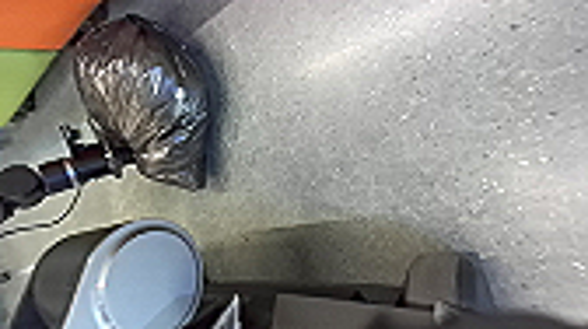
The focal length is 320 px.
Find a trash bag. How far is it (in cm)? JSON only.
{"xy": [141, 85], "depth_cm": 52.6}
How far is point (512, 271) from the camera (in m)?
0.384
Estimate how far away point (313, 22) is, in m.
0.481
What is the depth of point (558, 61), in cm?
32.9
